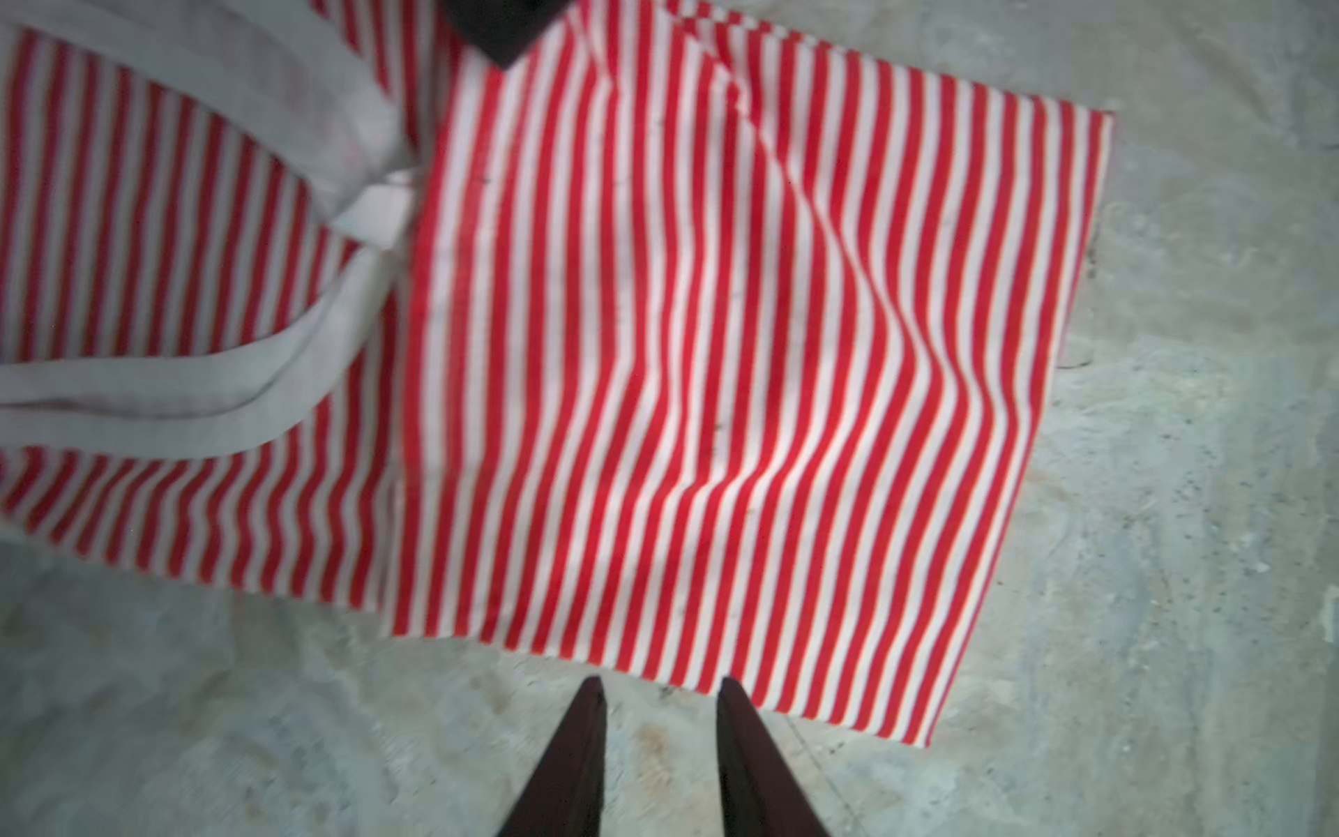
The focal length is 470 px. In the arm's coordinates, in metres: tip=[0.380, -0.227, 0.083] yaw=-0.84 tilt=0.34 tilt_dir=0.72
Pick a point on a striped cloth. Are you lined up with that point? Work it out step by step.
Striped cloth: at (662, 451)
Where the gripper would land: (662, 555)
Offset right in the image ≈ 0.000 m
Offset up in the image ≈ 0.035 m
Image right, in the arm's axes = (cos(yaw), sin(yaw)) = (cos(-0.84), sin(-0.84)) = (0.667, -0.745)
Image up, in the arm's axes = (-sin(yaw), cos(yaw)) = (0.745, 0.667)
Move = offset right × image right + offset up × image up = 0.000 × (0.667, -0.745) + 0.035 × (0.745, 0.667) = (0.026, 0.023) m
Goal = tip + move = (0.380, -0.227) + (0.026, 0.023) = (0.406, -0.204) m
Length of the move = √(0.026² + 0.023²) = 0.035 m
Lined up (within 0.02 m)? 0.035 ≥ 0.02, so no
